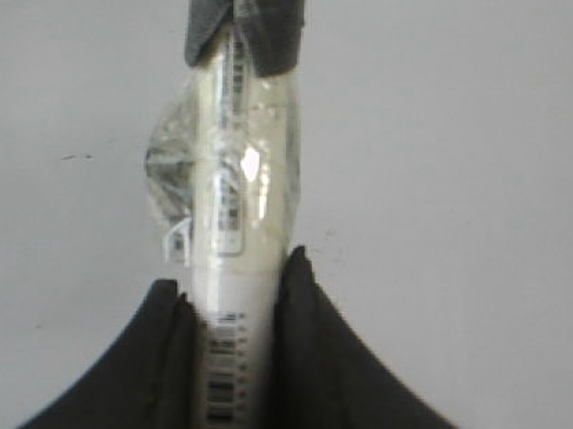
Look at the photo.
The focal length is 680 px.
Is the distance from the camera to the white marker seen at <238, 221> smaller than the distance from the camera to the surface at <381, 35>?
Yes.

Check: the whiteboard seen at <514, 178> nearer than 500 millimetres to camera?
Yes.

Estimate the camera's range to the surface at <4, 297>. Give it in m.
0.225 metres.

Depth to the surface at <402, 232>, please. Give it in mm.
240 millimetres.

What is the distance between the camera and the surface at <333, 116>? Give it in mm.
223 millimetres.

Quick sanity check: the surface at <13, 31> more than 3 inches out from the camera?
Yes.

